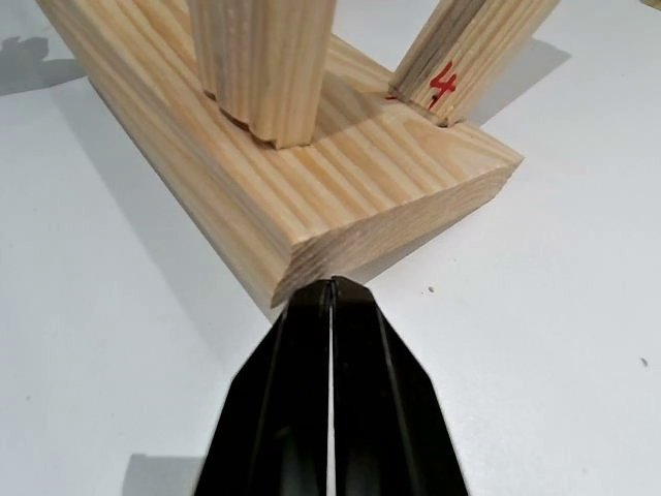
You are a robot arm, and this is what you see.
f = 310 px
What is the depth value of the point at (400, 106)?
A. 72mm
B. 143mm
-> B
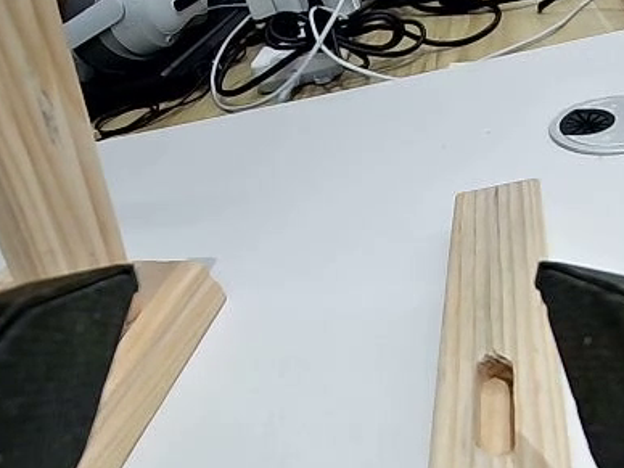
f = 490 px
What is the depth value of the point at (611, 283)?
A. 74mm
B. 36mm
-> A
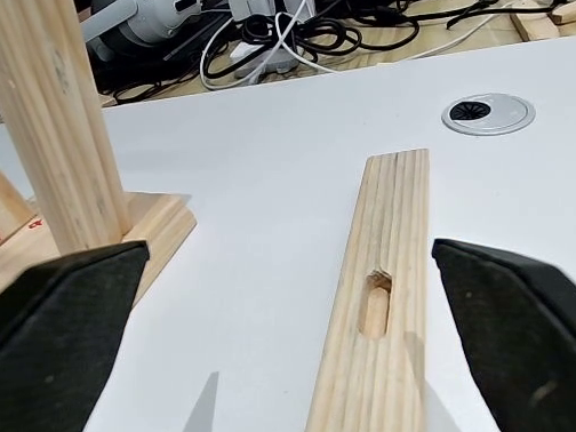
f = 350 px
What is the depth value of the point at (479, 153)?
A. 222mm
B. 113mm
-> A
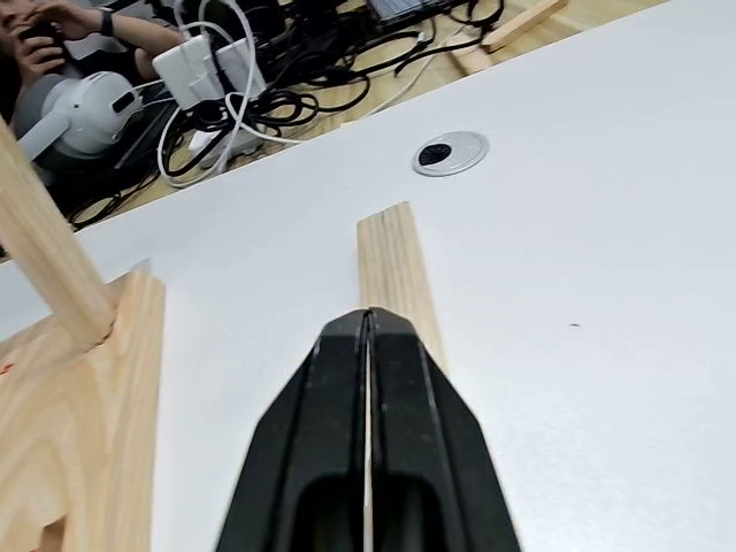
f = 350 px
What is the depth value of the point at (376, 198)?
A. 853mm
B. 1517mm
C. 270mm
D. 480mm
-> C
